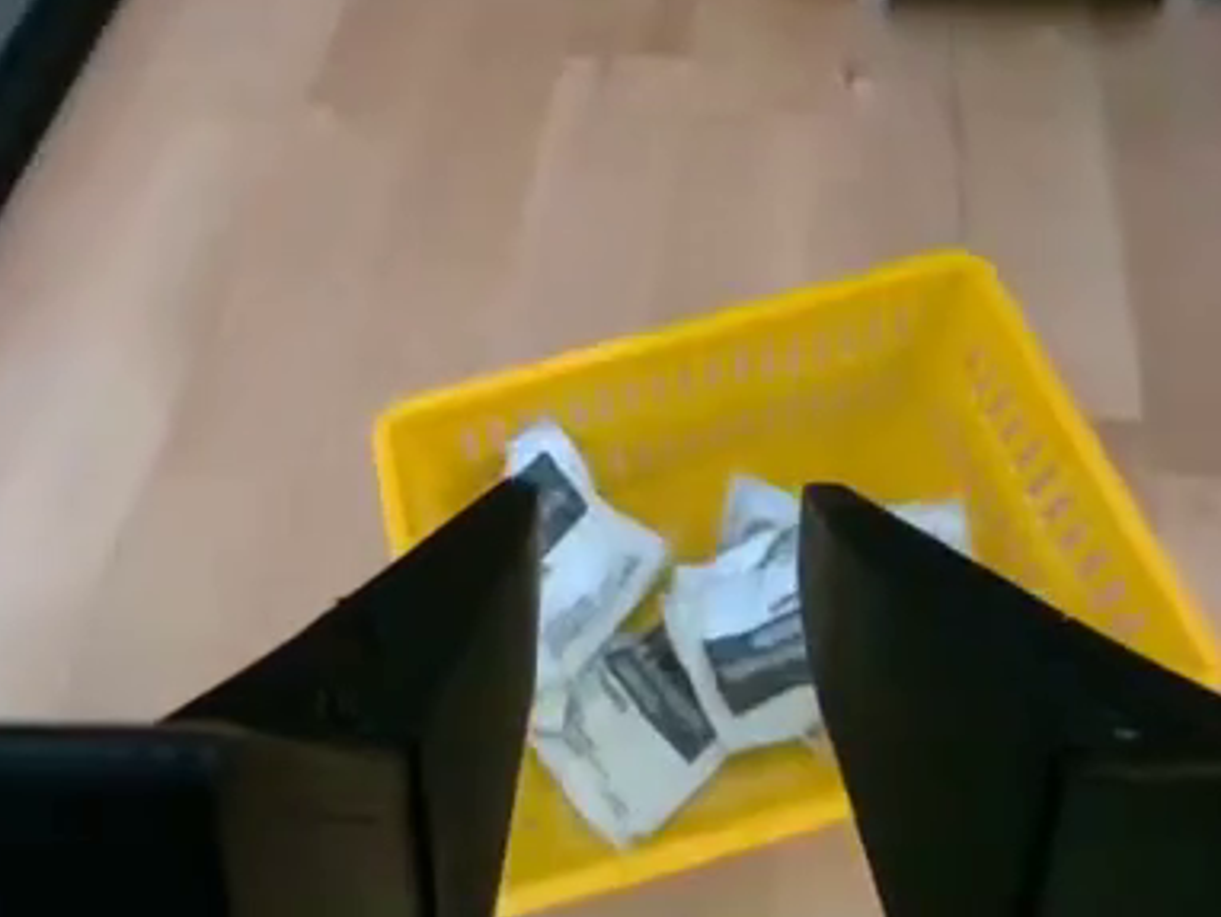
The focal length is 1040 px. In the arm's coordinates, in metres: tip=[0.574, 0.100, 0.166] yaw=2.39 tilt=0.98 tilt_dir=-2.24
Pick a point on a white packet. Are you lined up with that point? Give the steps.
White packet: pixel (631, 749)
Going straight down, the gripper lands at: (696, 842)
Gap right in the picture ≈ -0.013 m
Gap up in the picture ≈ 0.020 m
Picture right, in the arm's axes = (cos(yaw), sin(yaw)) = (cos(2.39), sin(2.39)) = (-0.731, 0.683)
Picture up, in the arm's axes = (-sin(yaw), cos(yaw)) = (-0.683, -0.731)
Move = gap right * picture right + gap up * picture up = -0.013 * (-0.731, 0.683) + 0.020 * (-0.683, -0.731) = (-0.004, -0.023) m
Goal = tip + move = (0.574, 0.100) + (-0.004, -0.023) = (0.570, 0.077) m
Length of the move = sqrt((-0.004)^2 + (-0.023)^2) = 0.023 m
Lined up (within 0.02 m)? 0.023 >= 0.02, so no
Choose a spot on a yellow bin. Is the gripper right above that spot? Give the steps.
Yellow bin: pixel (871, 381)
Going straight down, the gripper lands at: (696, 842)
Gap right in the picture ≈ 0.054 m
Gap up in the picture ≈ 0.106 m
Picture right, in the arm's axes = (cos(yaw), sin(yaw)) = (cos(2.39), sin(2.39)) = (-0.731, 0.683)
Picture up, in the arm's axes = (-sin(yaw), cos(yaw)) = (-0.683, -0.731)
Move = gap right * picture right + gap up * picture up = 0.054 * (-0.731, 0.683) + 0.106 * (-0.683, -0.731) = (-0.112, -0.041) m
Goal = tip + move = (0.574, 0.100) + (-0.112, -0.041) = (0.462, 0.059) m
Length of the move = sqrt((-0.112)^2 + (-0.041)^2) = 0.119 m
Lined up (within 0.02 m)? 0.119 >= 0.02, so no
